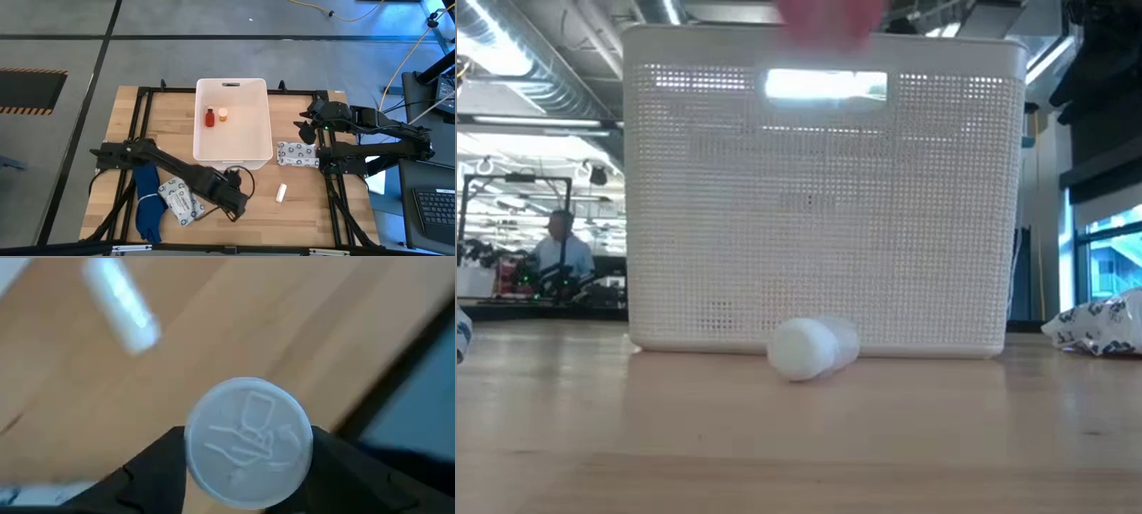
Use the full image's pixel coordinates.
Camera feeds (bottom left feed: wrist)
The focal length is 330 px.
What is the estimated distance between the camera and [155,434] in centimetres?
29.5

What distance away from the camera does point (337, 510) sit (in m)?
0.079

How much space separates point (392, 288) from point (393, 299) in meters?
0.010

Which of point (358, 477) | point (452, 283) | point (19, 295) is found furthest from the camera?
point (452, 283)

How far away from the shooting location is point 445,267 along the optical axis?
358 millimetres

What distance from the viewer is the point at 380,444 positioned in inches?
13.90

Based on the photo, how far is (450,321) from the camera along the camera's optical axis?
0.361 m

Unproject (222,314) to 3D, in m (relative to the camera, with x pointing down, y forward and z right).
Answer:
(-0.066, 0.297, -0.006)

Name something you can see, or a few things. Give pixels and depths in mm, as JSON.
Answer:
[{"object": "white cap", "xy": [247, 455], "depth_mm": 97}]

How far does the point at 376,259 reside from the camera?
33.3 cm

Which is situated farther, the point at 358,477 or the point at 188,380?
the point at 188,380

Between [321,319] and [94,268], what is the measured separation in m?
0.213

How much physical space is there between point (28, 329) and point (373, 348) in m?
0.324

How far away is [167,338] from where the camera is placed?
11.21 inches

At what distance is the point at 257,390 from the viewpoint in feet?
0.314

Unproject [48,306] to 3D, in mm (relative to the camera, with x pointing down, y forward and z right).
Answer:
(-64, 251, -144)

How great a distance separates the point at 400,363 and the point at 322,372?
0.297 feet

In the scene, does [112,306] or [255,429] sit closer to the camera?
[255,429]
